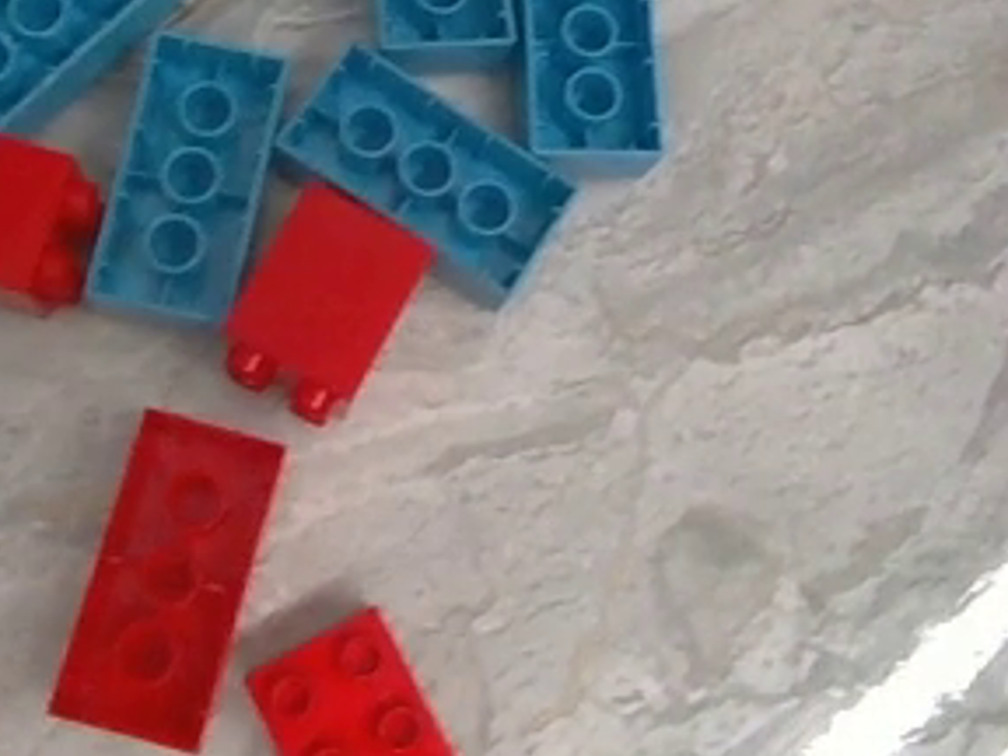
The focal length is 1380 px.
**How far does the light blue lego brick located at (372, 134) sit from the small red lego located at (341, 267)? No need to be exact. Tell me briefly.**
Around 4 cm.

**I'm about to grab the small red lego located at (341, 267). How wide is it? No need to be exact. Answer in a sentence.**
That'd be about 3 cm.

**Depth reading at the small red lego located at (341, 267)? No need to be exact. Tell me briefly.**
29 cm or so.

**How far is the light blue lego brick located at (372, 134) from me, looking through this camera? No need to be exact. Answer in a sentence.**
That's 32 cm.

